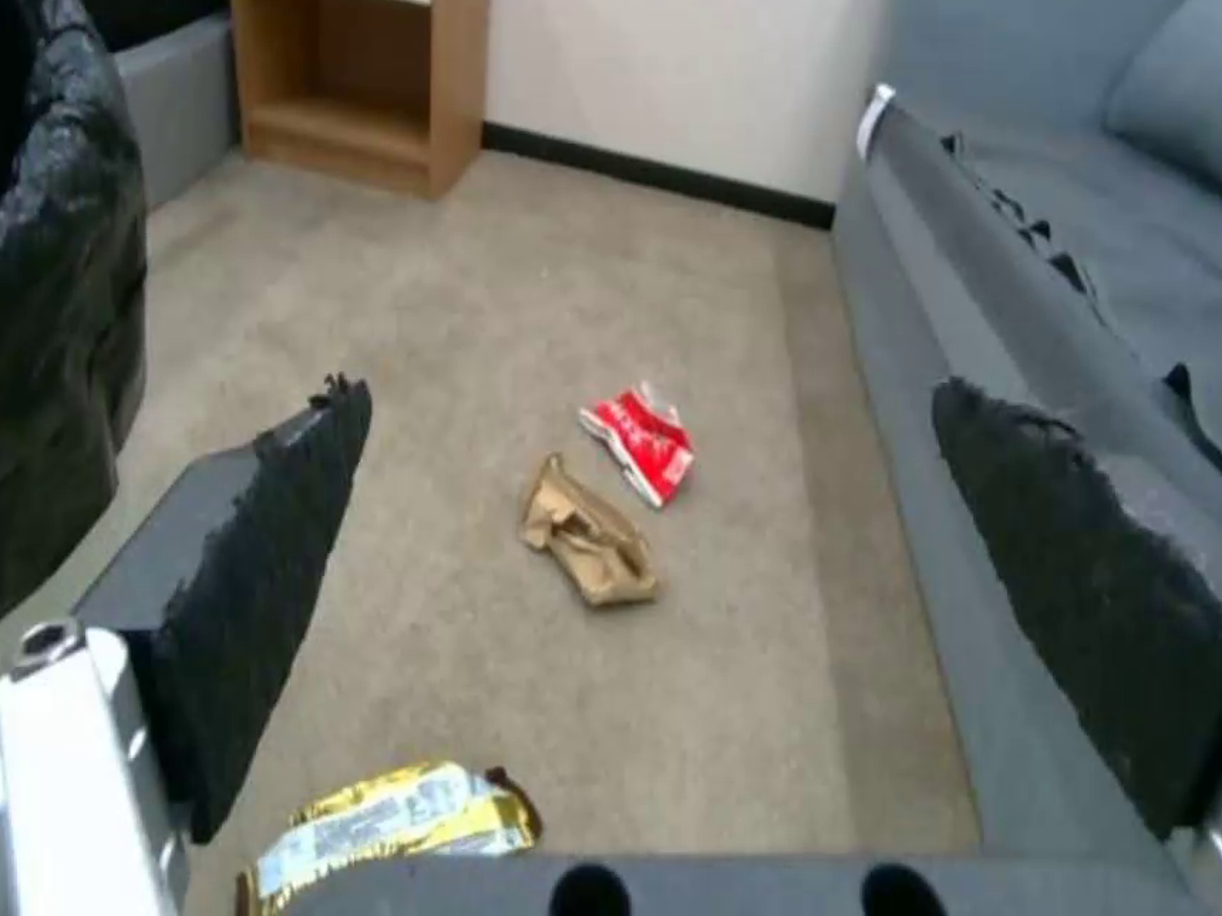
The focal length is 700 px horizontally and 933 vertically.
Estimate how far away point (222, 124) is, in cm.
132.6
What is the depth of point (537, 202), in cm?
144.6
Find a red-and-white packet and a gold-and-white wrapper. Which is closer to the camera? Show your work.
Red-and-white packet: pixel (639, 440), depth ≈ 87.1 cm
Gold-and-white wrapper: pixel (391, 818), depth ≈ 50.6 cm
Compare the depths: 50.6 < 87.1
Answer: gold-and-white wrapper
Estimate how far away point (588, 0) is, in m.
1.493
